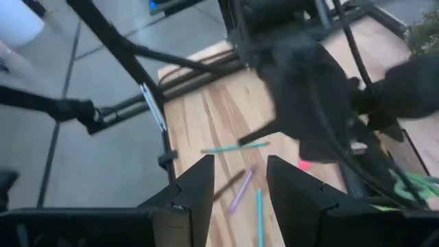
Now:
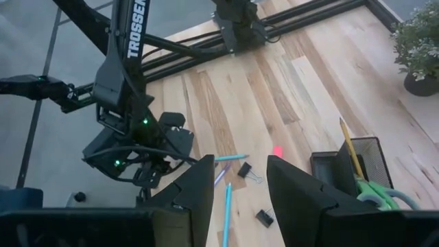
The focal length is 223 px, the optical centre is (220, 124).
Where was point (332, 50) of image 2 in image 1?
[343, 57]
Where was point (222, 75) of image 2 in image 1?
[240, 88]
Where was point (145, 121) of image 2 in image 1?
moved
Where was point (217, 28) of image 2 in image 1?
[231, 47]
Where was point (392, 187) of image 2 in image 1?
[427, 175]
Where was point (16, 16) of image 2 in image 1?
[36, 55]
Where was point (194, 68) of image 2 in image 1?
[213, 83]
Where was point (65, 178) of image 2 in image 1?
[82, 205]
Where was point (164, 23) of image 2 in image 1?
[172, 51]
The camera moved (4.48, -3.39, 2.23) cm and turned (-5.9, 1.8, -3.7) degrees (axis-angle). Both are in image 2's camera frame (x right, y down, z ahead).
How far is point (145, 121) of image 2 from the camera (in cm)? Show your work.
Match in image 1: it moved, so can't triangulate
Depth by eye ≈ 37.4 cm
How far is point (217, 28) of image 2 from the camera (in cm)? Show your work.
Match in image 1: (231, 47)
Lens distortion: small
With the camera's turn undone = (231, 47) rotated by (5.9, -1.8, 3.7) degrees = (230, 21)
Disparity in x = 230 - 217 = 13 px
Pixels from centre = 230 - 220 = 10 px
Depth = (focal length * move right - pixels from centre * move ahead) / disparity = (223 * 4.48 - 10 * 2.23) / 13 = (999.04 - 22.3) / 13 = 976.74 / 13 = 75.1 cm
